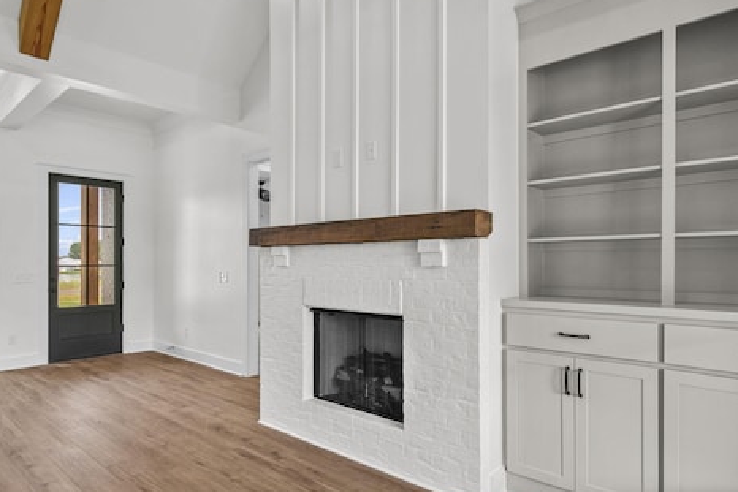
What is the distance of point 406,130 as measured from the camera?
272 centimetres

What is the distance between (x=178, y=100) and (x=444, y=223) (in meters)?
3.23

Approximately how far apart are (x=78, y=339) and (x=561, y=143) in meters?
6.01

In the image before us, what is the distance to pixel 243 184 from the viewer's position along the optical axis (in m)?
5.12

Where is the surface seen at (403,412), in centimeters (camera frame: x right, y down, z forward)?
(21, 102, 284)

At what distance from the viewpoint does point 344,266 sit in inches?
119

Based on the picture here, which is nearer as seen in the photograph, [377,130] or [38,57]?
[377,130]

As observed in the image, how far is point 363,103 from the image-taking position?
294 centimetres

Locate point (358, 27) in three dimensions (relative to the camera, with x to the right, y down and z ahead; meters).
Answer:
(-0.06, -1.35, 2.96)

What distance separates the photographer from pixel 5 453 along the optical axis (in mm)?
3001

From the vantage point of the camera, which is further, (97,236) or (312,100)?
(97,236)

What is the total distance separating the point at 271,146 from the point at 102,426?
2.47 metres

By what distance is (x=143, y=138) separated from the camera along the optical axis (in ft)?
21.7

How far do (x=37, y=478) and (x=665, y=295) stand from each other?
3.51m

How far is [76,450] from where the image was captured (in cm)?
304

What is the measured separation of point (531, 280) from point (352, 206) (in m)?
1.18

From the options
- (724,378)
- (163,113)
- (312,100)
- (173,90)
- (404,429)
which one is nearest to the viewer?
(724,378)

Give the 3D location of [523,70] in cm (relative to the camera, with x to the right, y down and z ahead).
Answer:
(87, -99, 272)

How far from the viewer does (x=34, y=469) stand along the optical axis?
276 cm

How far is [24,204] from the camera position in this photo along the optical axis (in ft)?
18.2

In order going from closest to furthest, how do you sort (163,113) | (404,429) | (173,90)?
1. (404,429)
2. (173,90)
3. (163,113)

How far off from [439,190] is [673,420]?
4.97 feet
